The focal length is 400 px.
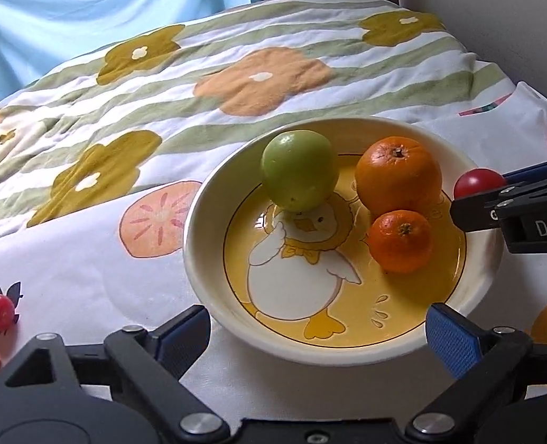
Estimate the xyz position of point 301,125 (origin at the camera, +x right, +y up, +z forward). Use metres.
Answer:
(0.021, 0.074, 0.299)

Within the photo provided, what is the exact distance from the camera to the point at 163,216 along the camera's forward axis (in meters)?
0.308

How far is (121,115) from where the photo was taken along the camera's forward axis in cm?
79.8

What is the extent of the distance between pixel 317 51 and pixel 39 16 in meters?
1.136

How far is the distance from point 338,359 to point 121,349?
0.110 metres

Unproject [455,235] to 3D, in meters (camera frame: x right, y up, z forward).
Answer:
(0.116, -0.009, 0.234)

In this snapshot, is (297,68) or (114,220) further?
(297,68)

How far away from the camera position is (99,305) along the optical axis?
261 mm

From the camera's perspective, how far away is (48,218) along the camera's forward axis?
0.629 m

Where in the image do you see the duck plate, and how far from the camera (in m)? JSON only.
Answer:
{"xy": [483, 277], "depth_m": 0.184}

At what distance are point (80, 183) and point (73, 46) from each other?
0.977 metres

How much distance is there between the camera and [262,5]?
1.052 metres

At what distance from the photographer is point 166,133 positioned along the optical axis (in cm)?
70.5

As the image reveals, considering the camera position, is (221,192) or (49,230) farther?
(49,230)

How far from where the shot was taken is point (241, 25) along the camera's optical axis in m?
0.985

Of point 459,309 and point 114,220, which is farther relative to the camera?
point 114,220

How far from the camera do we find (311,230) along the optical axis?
0.262 meters

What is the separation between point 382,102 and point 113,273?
21.82 inches
